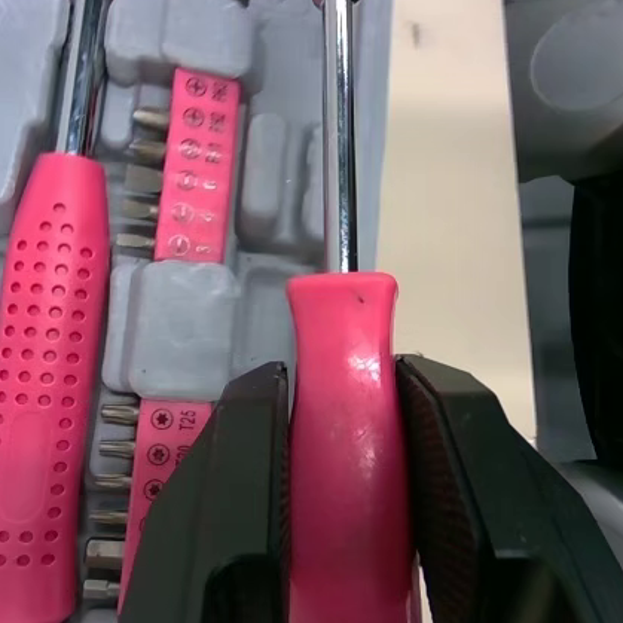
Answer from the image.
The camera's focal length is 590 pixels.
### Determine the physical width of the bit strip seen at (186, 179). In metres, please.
I'd say 0.016 metres.

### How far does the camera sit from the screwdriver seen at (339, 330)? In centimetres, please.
Approximately 8.7 centimetres.

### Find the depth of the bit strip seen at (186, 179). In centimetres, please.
Maybe 13.5 centimetres.

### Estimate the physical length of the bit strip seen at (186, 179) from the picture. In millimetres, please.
I'd say 45 millimetres.

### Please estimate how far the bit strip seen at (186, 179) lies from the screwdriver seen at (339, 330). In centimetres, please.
Approximately 6.7 centimetres.

